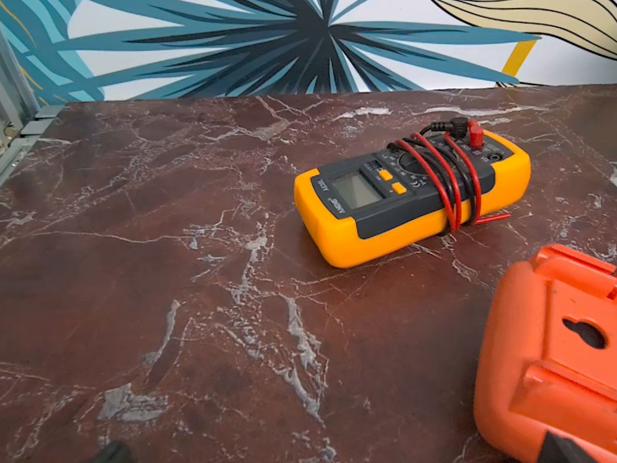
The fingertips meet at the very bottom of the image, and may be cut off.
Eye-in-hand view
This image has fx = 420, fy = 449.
1. distance camera the face-down orange multimeter located at (609, 388)
Report lengths in mm. Just the number.
136
2. Exercise: find the lateral displacement from the fingertips to the face-down orange multimeter located at (609, 388). Report lengths in mm.
right: 89
